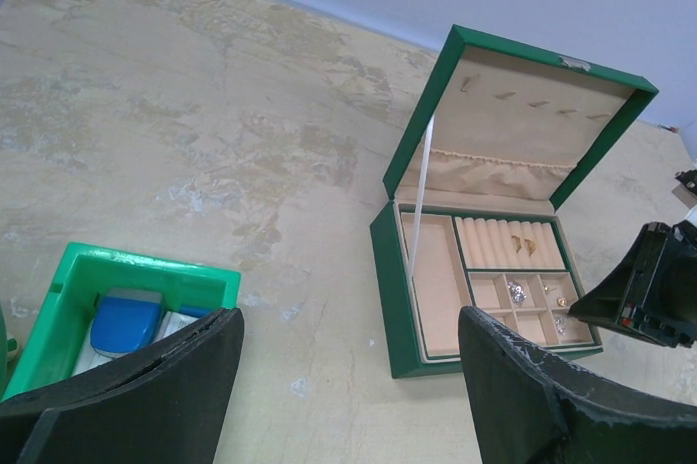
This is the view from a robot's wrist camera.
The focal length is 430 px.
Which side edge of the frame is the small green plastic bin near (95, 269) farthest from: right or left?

right

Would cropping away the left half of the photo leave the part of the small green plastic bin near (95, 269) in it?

no

